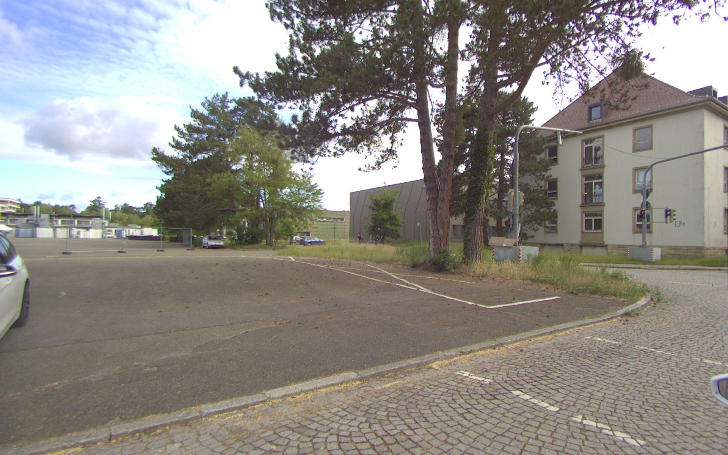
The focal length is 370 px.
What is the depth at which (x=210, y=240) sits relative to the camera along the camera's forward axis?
39030mm

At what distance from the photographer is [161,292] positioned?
26.2 ft

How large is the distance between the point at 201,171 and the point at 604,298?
4350cm

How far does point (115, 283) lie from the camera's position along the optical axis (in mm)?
8819

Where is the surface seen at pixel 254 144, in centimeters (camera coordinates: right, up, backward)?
(-1175, 863, -3924)

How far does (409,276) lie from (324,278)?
2.72m

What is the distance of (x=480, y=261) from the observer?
14191mm

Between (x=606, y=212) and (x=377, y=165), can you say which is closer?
(x=377, y=165)

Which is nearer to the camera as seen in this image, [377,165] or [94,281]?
[94,281]

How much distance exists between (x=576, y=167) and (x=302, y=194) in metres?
28.3

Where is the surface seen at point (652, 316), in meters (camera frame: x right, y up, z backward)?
(5.44, -1.58, -7.11)

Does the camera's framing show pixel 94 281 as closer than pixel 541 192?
Yes

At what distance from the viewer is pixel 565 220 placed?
3853 centimetres

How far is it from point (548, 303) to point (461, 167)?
39.6 meters

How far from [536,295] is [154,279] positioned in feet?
30.8

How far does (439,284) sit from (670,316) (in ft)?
16.2

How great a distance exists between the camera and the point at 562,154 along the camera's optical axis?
128ft

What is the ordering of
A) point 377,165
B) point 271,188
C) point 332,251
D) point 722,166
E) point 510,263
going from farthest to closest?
1. point 271,188
2. point 722,166
3. point 332,251
4. point 377,165
5. point 510,263

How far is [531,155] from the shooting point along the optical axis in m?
38.8

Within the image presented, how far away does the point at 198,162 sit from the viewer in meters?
49.0

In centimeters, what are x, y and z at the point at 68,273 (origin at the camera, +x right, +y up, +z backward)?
(-795, -112, -995)

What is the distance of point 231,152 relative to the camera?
42.0 metres

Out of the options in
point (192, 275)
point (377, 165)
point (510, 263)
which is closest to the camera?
point (192, 275)
